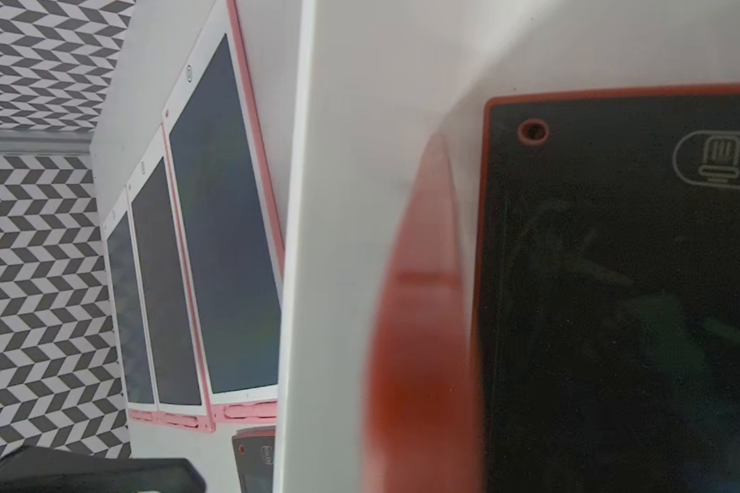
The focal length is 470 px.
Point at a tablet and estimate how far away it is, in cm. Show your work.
Pixel: (215, 150)
Edges: (197, 40), (260, 420)
Size in the image = √((260 − 197)² + (420 − 40)²) = 385 px
Actual size ≈ 27.4 cm
Distance = focal length × actual size ÷ size in the image = 470 × 27.4 ÷ 385 = 33.4 cm
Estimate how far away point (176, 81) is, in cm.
41.5
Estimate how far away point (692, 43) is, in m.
0.109
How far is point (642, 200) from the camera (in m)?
0.109
